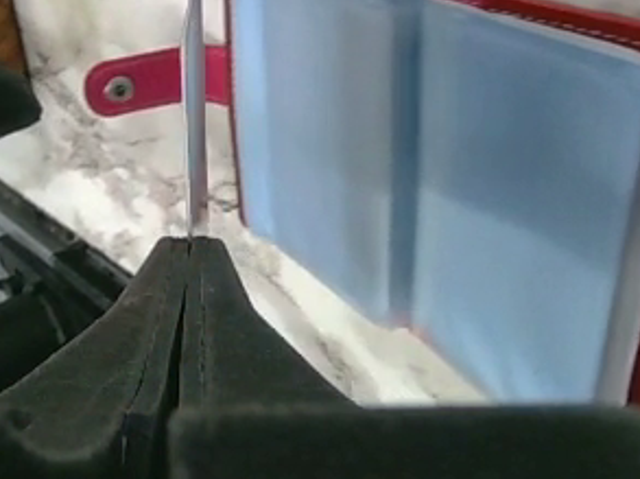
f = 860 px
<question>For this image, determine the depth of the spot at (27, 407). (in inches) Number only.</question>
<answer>3</answer>
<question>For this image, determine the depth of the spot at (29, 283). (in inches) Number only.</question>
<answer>21</answer>
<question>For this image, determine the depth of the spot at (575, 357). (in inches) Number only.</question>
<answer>8</answer>
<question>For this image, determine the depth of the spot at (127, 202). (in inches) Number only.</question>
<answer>16</answer>
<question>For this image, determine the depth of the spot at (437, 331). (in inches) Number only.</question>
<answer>9</answer>
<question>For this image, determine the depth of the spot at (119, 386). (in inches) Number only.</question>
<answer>3</answer>
